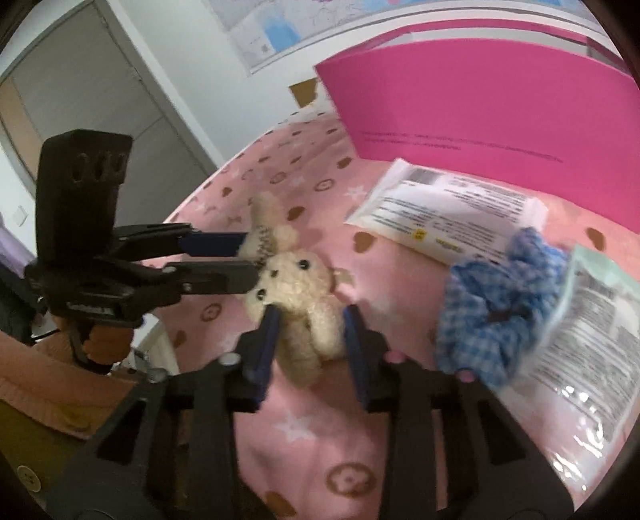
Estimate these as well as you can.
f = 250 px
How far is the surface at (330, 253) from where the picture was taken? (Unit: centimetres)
16.8 cm
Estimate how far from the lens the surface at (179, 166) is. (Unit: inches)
46.4 in
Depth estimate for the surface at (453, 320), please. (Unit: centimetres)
8.4 cm
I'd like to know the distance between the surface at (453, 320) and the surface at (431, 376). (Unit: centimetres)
2.7 cm
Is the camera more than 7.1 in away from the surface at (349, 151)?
yep
